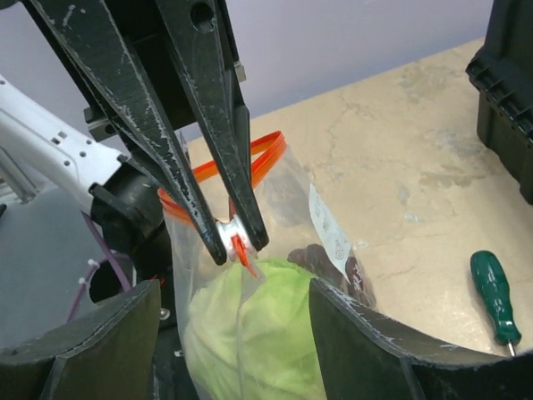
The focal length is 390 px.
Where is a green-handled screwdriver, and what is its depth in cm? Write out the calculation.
Position in the image: (490, 279)
Opposite edges: (479, 251), (514, 345)
Size in pixels = sqrt((514 - 479)**2 + (345 - 251)**2) = 100 px
Real size ~ 8.5 cm
Distance = focal length * real size / size in pixels = 390 * 8.5 / 100 = 33.1 cm
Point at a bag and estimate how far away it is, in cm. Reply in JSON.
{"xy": [242, 299], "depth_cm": 21.5}
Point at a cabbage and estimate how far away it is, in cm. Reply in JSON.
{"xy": [279, 372], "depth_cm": 19.5}
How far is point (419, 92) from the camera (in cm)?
62.4
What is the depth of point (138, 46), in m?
0.130
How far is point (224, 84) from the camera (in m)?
0.134
